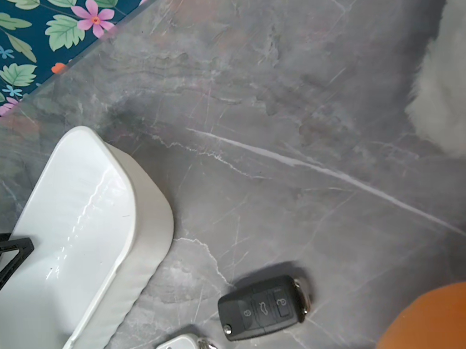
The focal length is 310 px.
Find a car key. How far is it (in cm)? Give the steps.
Position in the image: (260, 309)
Endpoints: (221, 322), (306, 293)
Size in pixels = √((306 − 221)² + (322 − 293)²) = 90 px
True size ≈ 6.6 cm
Depth = focal length × true size ÷ size in pixels = 310 × 6.6 ÷ 90 = 22.7 cm
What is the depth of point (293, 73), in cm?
24.7
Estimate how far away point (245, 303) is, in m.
0.223
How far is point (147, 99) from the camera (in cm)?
35.0
